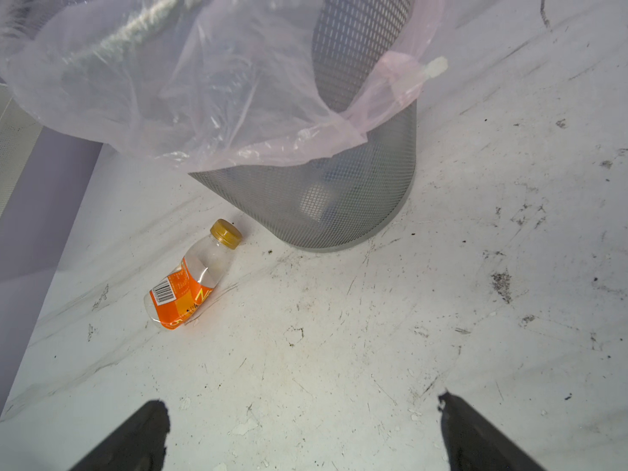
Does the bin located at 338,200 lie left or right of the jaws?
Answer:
right
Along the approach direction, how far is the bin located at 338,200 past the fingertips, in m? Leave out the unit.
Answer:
0.172
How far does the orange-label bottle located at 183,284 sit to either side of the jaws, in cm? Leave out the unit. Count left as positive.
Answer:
+15.7
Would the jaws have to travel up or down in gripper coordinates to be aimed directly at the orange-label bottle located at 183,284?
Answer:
down
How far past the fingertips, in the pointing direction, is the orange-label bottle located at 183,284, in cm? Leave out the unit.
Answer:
27.2
